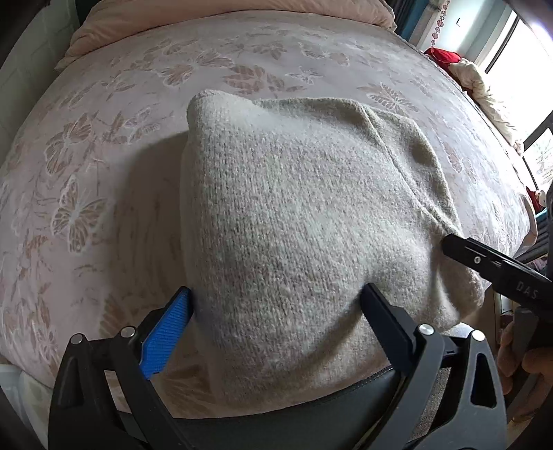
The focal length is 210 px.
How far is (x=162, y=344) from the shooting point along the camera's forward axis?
0.07 meters

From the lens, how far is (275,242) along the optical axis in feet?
0.36

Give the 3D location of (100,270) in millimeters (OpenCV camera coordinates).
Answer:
(-167, 42, 146)

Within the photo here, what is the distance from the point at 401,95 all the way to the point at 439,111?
0.464 ft

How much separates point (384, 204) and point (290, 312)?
0.325ft

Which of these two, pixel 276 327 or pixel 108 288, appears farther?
pixel 108 288

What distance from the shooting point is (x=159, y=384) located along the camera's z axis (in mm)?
124

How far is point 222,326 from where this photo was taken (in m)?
0.10

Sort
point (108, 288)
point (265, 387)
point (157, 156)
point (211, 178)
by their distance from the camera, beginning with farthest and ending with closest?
point (157, 156), point (108, 288), point (211, 178), point (265, 387)

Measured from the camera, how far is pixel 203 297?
0.342ft

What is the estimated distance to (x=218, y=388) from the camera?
91 millimetres

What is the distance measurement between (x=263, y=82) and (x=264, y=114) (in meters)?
0.17

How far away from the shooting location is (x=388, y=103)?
12.23 inches

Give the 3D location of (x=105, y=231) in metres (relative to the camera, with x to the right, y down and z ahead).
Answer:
(-0.170, 0.006, 0.161)

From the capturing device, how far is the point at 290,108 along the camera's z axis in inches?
6.85

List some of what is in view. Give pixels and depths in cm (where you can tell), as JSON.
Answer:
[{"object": "pink bedspread", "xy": [103, 172], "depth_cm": 18.4}, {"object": "pink quilt", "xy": [225, 17]}, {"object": "cream knitted sweater", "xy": [304, 215], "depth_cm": 12.0}]

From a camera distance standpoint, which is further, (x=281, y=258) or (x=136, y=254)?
(x=136, y=254)

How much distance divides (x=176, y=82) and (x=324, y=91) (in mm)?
241
